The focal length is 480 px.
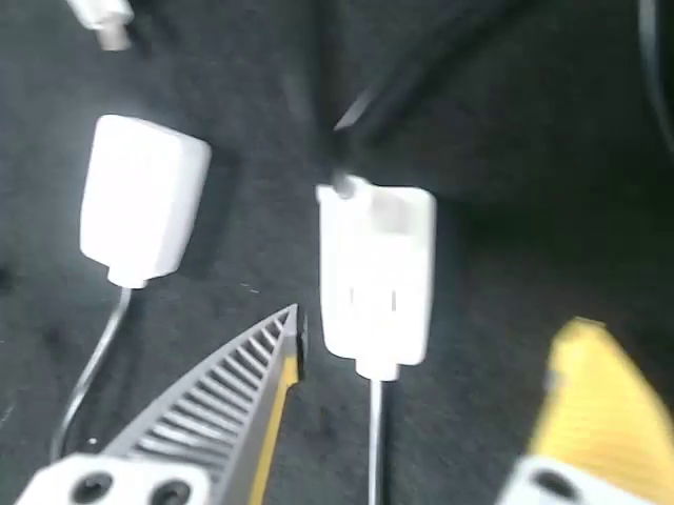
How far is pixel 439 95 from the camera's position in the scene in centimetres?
14.6

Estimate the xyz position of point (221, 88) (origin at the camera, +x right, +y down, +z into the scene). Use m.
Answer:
(-0.036, -0.054, 0.166)

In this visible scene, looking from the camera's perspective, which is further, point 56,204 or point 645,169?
point 56,204

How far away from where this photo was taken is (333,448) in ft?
0.54

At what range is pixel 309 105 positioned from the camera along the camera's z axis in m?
0.16

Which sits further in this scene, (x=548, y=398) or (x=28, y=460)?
(x=28, y=460)

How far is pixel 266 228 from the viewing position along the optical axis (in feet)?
0.54

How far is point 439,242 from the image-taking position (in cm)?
14.9

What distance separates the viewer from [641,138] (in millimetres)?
132

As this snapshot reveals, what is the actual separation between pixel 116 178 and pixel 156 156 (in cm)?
1.7

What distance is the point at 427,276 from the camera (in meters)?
0.13

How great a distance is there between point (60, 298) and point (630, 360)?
20.2cm

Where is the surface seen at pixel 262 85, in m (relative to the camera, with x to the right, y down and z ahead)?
(-0.021, -0.054, 0.162)

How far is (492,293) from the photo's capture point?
146 mm

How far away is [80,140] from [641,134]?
0.619 feet

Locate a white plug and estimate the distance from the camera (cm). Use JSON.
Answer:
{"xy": [376, 276], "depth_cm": 13.6}

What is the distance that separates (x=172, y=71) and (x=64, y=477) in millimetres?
140

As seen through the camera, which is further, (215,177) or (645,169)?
(215,177)
